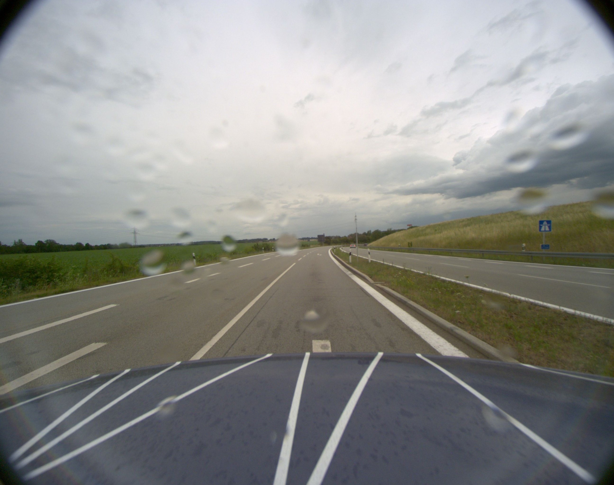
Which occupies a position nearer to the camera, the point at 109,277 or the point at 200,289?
the point at 200,289

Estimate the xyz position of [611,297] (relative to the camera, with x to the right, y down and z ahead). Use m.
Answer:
(8.29, 1.43, 5.89)

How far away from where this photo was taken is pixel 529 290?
6.84 meters

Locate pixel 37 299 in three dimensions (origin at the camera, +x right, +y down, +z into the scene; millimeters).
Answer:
(-9459, 1923, 7540)

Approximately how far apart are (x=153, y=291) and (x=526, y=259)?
78.1 feet

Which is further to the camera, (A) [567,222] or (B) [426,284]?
(A) [567,222]

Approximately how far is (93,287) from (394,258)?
2063 centimetres

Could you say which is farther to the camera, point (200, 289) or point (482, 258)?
point (482, 258)

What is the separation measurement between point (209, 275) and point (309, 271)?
18.0 ft

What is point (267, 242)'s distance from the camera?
153 feet

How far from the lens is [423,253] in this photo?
1087 inches

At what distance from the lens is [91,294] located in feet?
26.8

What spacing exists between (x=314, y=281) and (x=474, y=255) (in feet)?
65.3

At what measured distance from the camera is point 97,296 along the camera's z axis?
768 cm

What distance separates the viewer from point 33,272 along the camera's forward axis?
9.90 meters

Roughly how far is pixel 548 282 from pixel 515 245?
58.6 ft

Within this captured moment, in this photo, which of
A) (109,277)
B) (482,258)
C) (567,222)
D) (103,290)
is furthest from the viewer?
(567,222)

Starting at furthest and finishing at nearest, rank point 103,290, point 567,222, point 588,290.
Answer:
point 567,222 → point 103,290 → point 588,290

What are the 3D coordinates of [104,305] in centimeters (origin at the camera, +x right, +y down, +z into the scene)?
(-585, 174, 620)

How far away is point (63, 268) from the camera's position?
1085cm

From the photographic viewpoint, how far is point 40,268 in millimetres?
10055

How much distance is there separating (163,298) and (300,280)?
504 centimetres

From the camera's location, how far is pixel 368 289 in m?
7.55
